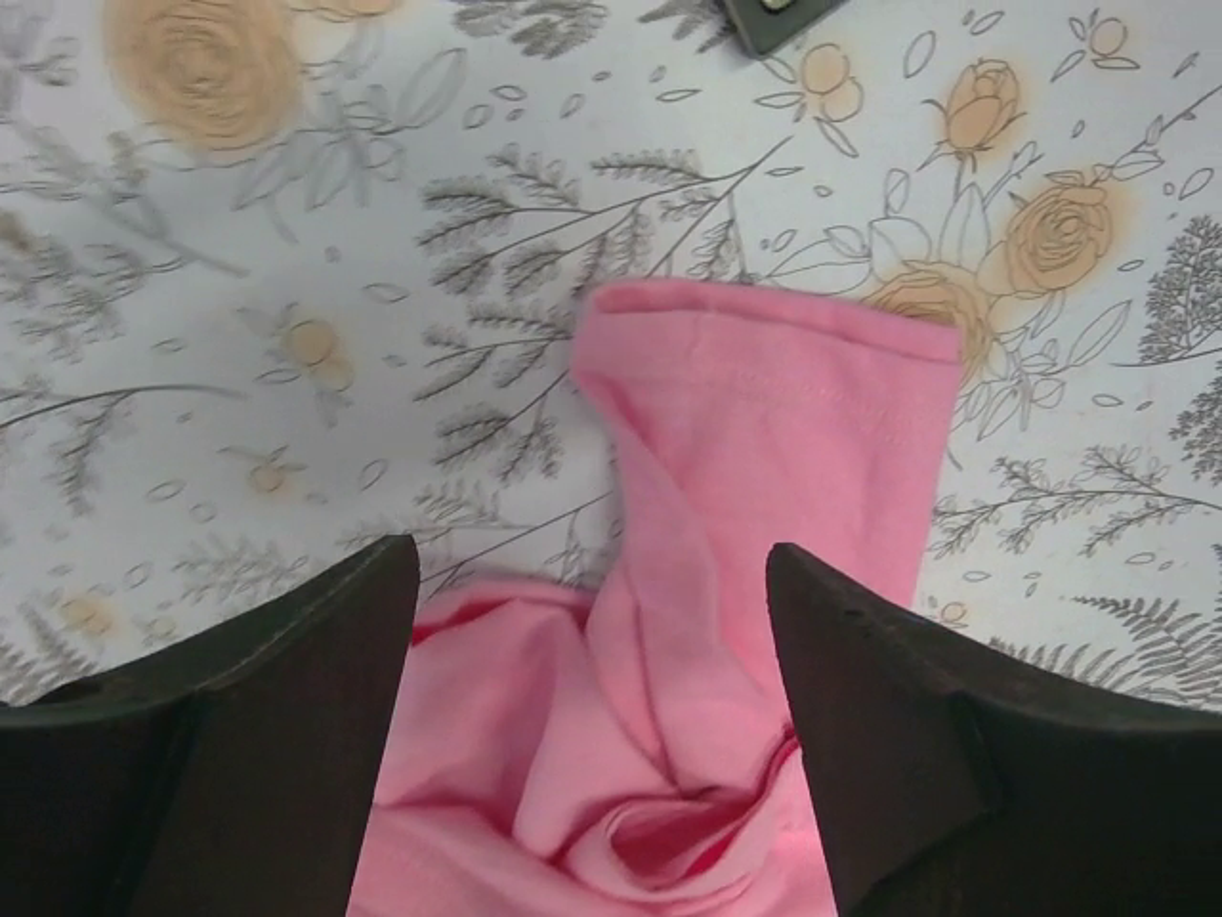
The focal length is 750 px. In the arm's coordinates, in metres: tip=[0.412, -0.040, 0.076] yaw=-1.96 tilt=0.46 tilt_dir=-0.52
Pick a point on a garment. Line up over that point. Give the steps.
Garment: at (592, 759)
Spot straight below the gripper: (577, 441)
Gap right in the image ≈ 0.003 m
Gap up in the image ≈ -0.083 m
Image right, in the arm's axes = (cos(yaw), sin(yaw)) = (cos(-1.96), sin(-1.96)) = (-0.379, -0.925)
Image up, in the arm's axes = (-sin(yaw), cos(yaw)) = (0.925, -0.379)
Move = gap right × image right + gap up × image up = 0.003 × (-0.379, -0.925) + (-0.083) × (0.925, -0.379) = (-0.078, 0.029) m
Target = tip + move = (0.412, -0.040) + (-0.078, 0.029) = (0.334, -0.011) m
Length of the move = √((-0.078)² + 0.029²) = 0.083 m
Lined up already (within 0.02 m)? 0.083 ≥ 0.02, so no
